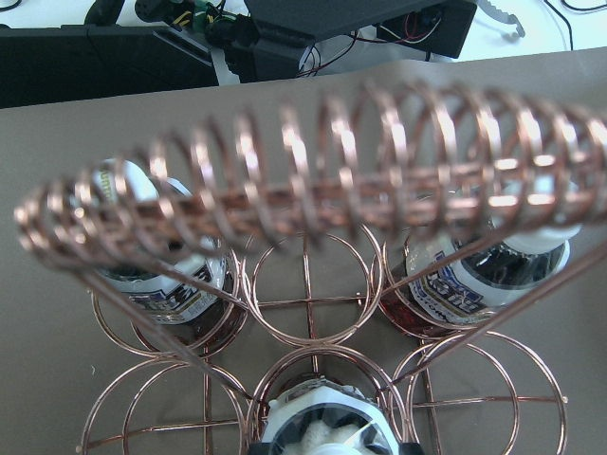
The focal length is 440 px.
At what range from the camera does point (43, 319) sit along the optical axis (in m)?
0.363

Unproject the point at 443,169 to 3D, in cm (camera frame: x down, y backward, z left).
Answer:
(-1.0, -7.5, -2.4)

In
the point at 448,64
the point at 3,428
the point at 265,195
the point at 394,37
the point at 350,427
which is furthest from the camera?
the point at 394,37

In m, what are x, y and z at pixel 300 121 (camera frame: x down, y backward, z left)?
(-0.105, -0.427, 0.004)

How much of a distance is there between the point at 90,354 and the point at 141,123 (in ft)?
0.706

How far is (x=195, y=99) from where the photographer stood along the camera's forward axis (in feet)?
1.428

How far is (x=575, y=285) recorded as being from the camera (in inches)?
14.83

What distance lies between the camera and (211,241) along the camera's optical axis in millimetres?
215

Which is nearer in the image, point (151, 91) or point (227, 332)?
point (227, 332)

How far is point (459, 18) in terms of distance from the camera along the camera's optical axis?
496mm

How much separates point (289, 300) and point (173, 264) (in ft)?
0.601

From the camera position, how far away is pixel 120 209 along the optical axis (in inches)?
3.38

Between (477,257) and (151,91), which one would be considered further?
(151,91)

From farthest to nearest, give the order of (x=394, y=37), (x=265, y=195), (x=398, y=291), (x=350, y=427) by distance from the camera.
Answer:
(x=394, y=37) → (x=398, y=291) → (x=350, y=427) → (x=265, y=195)

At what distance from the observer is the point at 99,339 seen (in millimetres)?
358

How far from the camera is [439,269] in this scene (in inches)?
8.41

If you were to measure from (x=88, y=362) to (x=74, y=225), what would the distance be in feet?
1.041

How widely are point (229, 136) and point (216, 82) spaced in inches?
3.45

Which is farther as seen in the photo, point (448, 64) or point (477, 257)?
point (448, 64)

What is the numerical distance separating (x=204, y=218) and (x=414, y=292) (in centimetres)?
20.0

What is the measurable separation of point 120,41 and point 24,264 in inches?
8.65

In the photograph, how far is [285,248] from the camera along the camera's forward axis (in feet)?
1.271

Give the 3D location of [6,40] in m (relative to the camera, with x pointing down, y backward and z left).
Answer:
(-0.175, -0.404, 0.275)
